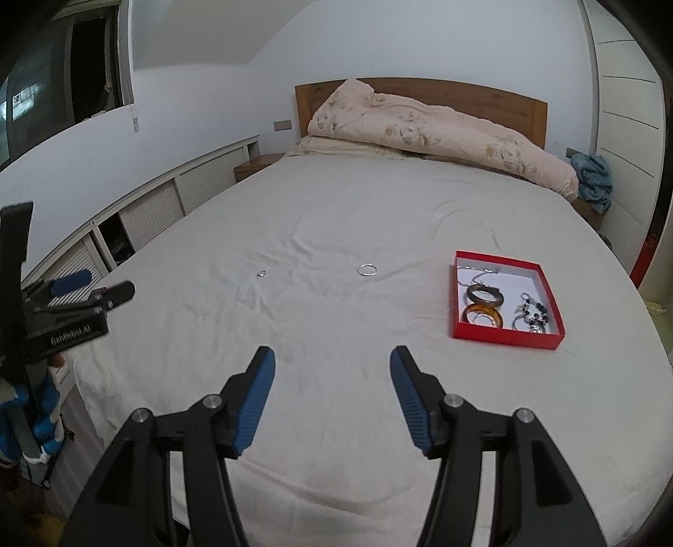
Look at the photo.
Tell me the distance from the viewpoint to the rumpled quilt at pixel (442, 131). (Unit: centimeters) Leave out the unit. 111
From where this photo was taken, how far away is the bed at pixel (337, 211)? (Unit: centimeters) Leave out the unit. 76
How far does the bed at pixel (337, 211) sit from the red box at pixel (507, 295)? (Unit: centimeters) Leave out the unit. 53
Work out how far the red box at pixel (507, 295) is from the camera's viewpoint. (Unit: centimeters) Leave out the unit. 42
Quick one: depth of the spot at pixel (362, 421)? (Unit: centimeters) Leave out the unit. 29
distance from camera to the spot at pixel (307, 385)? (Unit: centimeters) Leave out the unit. 33
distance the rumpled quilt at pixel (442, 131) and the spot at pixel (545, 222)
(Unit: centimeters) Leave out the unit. 76
